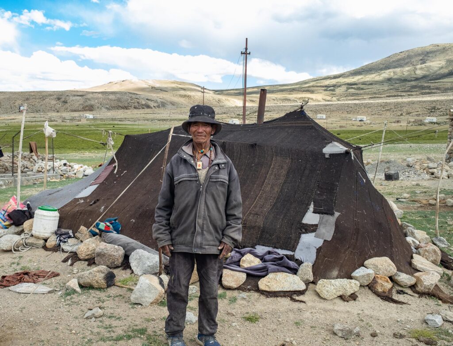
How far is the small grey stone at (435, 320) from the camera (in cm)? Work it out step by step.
Opposite edges: (424, 320), (443, 320)
Physical size ≈ 19.3 cm
Size in the image = 443 − 424 = 19 px
Focal length ≈ 410 px
Distance from the camera = focal length × physical size / size in the image = 410 × 19.3 / 19 = 416.5 cm
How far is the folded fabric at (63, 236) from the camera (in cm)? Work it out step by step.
Opposite edges: (55, 234), (73, 234)
Physical size ≈ 29.7 cm
Size in the image = 73 − 55 = 18 px
Distance from the camera = focal length × physical size / size in the image = 410 × 29.7 / 18 = 676.5 cm
